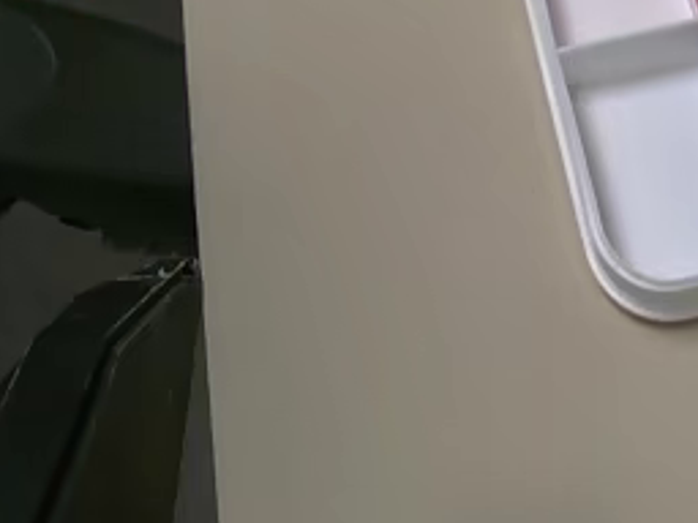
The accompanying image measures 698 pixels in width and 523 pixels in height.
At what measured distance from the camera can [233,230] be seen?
25.4 centimetres

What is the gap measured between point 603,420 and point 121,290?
0.431ft

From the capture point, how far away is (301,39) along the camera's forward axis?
270 millimetres

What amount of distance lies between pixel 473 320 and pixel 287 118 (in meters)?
0.070

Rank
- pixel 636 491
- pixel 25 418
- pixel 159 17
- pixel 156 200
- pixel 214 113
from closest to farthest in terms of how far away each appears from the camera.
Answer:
1. pixel 25 418
2. pixel 636 491
3. pixel 214 113
4. pixel 156 200
5. pixel 159 17

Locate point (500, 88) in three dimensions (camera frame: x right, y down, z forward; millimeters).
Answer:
(36, -41, 250)

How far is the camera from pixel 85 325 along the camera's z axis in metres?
0.102

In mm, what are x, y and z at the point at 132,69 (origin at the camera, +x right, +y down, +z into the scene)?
(-97, -87, 490)

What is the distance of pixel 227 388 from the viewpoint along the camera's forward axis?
0.784 feet

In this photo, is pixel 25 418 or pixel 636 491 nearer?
pixel 25 418

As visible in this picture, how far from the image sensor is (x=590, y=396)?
21.7 cm

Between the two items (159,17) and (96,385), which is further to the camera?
(159,17)

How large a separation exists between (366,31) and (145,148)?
0.239 metres

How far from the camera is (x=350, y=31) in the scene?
267mm

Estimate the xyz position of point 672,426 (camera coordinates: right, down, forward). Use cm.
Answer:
(6.4, 3.3, 21.0)

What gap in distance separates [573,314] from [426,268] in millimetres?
34

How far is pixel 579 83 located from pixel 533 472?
0.089 m

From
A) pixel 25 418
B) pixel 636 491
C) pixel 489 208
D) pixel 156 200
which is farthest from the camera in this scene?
pixel 156 200

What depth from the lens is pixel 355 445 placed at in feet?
0.741

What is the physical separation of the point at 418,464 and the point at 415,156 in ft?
0.235

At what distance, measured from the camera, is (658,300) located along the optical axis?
214 millimetres

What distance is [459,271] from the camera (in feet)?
0.771
